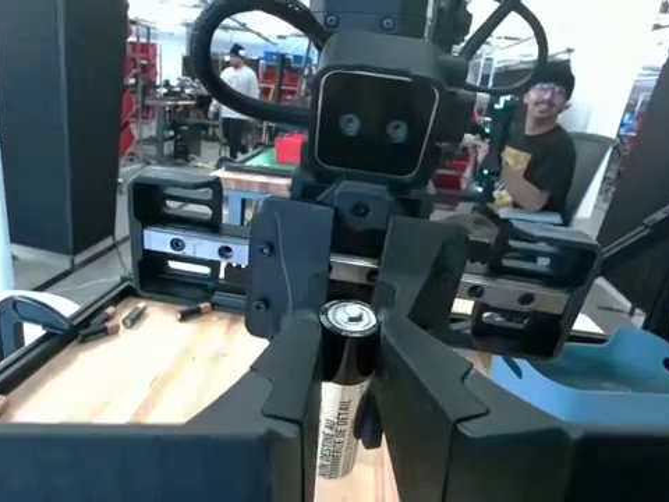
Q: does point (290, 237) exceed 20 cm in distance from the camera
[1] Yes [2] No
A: [2] No
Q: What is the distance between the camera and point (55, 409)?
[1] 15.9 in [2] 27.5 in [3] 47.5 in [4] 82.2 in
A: [1] 15.9 in
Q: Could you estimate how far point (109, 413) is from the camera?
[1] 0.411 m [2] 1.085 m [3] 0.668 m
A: [1] 0.411 m
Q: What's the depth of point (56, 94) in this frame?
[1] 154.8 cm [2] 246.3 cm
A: [2] 246.3 cm
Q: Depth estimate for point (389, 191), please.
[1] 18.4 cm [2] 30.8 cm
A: [1] 18.4 cm
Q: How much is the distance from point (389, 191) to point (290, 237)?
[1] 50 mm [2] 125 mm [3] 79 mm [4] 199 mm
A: [1] 50 mm
